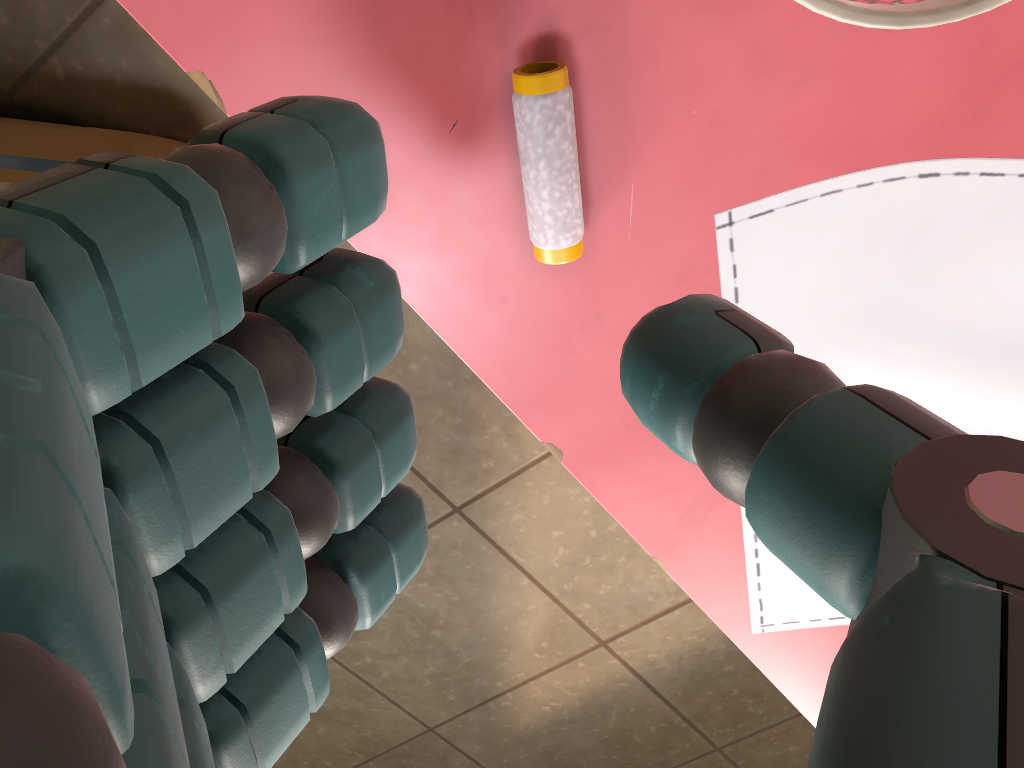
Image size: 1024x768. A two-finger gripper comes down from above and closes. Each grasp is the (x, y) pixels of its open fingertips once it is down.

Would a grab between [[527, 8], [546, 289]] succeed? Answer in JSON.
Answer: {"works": true}

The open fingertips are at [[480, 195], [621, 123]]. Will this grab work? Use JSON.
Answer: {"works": true}

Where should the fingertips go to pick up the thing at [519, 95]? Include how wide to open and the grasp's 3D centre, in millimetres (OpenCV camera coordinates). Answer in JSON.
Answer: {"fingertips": [[484, 170], [614, 152]], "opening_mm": 40, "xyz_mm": [11, -68, 262]}

